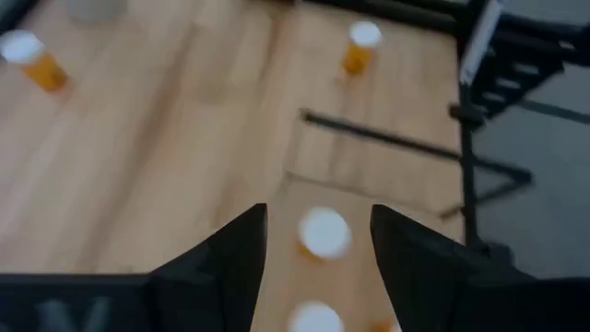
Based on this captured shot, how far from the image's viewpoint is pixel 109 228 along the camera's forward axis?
0.367m

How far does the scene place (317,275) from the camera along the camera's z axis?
1.088 ft

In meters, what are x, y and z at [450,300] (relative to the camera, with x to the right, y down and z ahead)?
(0.033, 0.028, 0.063)

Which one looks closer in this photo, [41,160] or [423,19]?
[41,160]

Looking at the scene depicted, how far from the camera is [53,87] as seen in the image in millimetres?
422

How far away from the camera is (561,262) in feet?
4.095

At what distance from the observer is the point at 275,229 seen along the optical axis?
392 millimetres

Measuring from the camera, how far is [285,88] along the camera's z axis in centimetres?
48.2

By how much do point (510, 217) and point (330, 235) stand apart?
1.383 metres

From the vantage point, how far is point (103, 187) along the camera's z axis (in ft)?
1.266

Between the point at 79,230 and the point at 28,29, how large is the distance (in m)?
0.354

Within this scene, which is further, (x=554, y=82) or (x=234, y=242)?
(x=554, y=82)

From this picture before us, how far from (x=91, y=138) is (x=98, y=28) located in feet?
0.688

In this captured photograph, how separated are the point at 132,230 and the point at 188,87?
22.6 cm

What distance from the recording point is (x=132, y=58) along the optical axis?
0.471m

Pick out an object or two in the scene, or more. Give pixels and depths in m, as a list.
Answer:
- cap [324,233]: 0.283 m

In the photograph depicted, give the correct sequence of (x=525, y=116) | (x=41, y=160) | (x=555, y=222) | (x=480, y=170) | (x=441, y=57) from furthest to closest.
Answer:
(x=525, y=116), (x=555, y=222), (x=441, y=57), (x=480, y=170), (x=41, y=160)

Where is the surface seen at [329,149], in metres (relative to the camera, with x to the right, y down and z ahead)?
(0.049, -0.028, 0.447)
